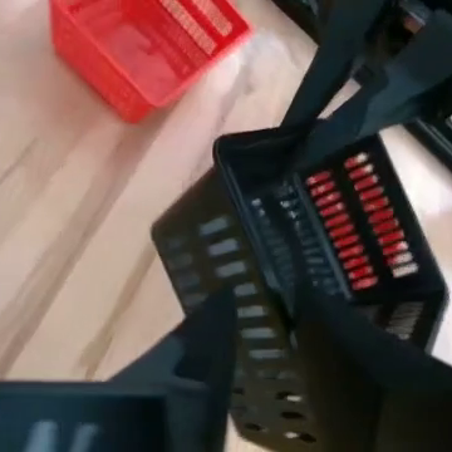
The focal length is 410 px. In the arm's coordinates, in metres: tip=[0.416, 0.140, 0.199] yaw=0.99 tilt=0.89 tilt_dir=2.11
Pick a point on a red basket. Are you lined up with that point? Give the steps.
Red basket: pixel (139, 45)
Going straight down, the gripper lands at: (94, 364)
Gap right in the picture: about 0.001 m
Gap up in the picture: about 0.274 m
Picture right, in the arm's axes = (cos(yaw), sin(yaw)) = (cos(0.99), sin(0.99)) = (0.549, 0.836)
Picture up, in the arm's axes = (-sin(yaw), cos(yaw)) = (-0.836, 0.549)
Move = gap right * picture right + gap up * picture up = 0.001 * (0.549, 0.836) + 0.274 * (-0.836, 0.549) = (-0.229, 0.151) m
Target = tip + move = (0.416, 0.140) + (-0.229, 0.151) = (0.187, 0.291) m
Length of the move = sqrt((-0.229)^2 + 0.151^2) = 0.274 m
Lined up (within 0.02 m)? 0.274 >= 0.02, so no
